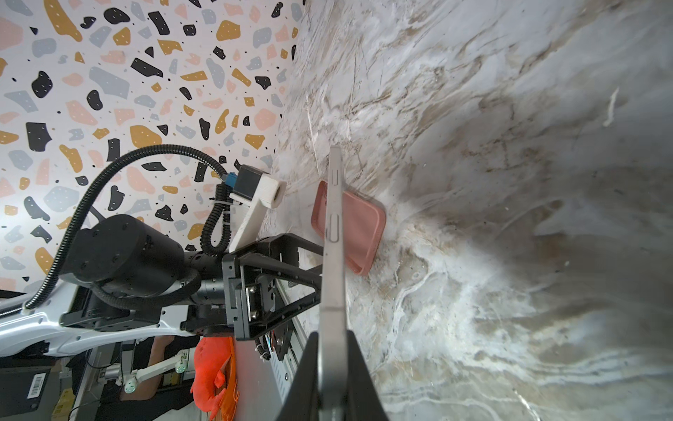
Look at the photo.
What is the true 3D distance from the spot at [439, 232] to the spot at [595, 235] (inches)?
Roughly 3.4 inches
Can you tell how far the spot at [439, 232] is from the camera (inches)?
Roughly 7.5 inches
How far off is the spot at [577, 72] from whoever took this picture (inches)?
Roughly 5.2 inches
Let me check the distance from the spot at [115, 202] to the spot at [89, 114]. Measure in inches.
Roughly 7.6 inches
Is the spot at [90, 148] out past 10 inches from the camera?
Yes
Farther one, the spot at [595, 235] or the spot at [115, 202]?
The spot at [115, 202]
